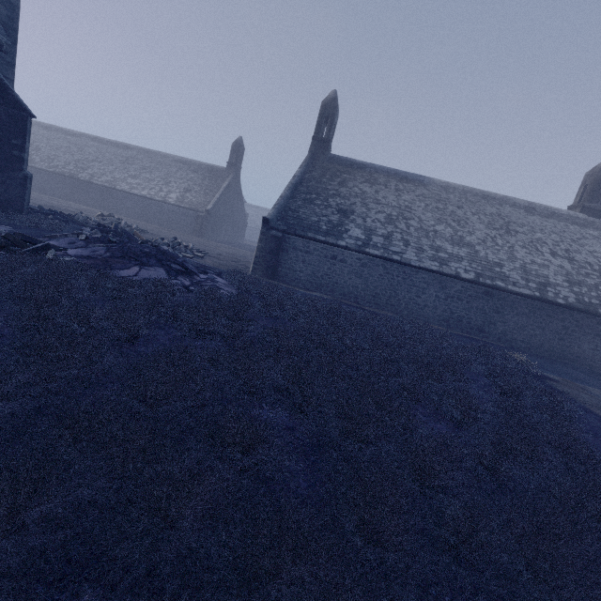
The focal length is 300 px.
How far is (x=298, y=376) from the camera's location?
5.11 m

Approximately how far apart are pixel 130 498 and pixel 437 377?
19.3ft

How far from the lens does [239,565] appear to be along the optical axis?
208 centimetres

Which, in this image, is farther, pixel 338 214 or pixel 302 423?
pixel 338 214

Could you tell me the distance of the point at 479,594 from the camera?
2416 millimetres

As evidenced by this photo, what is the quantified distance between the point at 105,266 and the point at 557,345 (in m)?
20.8

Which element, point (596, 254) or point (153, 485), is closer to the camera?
point (153, 485)

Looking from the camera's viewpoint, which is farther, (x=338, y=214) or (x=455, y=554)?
(x=338, y=214)

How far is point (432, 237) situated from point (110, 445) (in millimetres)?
18185

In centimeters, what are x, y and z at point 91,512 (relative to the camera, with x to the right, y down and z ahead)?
(-155, 158, 224)

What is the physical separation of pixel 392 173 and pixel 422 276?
363 inches

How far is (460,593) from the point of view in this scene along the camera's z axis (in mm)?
2561

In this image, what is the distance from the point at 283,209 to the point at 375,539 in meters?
16.9

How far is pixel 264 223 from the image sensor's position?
1656 cm

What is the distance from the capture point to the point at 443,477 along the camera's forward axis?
326 centimetres

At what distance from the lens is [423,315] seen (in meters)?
16.5

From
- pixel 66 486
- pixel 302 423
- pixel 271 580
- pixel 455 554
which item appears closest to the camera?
pixel 271 580

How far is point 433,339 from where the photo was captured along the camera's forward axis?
34.9 ft

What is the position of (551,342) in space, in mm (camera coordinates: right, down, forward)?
(13205, 2197, 15797)

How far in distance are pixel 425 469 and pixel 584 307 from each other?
1754 cm

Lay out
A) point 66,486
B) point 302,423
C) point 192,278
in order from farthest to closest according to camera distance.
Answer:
point 192,278 → point 302,423 → point 66,486

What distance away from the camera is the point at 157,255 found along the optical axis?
36.2ft

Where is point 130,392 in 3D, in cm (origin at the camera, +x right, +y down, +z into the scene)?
(-198, 107, 351)
